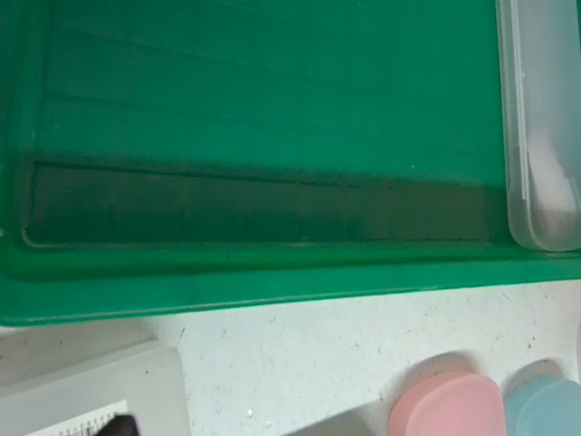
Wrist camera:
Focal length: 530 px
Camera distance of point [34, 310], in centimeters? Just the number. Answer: 16.3
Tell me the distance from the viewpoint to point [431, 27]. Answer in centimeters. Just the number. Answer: 30.5
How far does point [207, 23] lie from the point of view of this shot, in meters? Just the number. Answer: 0.245
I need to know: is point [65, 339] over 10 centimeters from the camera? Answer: Yes.
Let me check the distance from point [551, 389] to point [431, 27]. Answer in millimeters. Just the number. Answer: 228
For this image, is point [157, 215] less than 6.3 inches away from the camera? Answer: No.
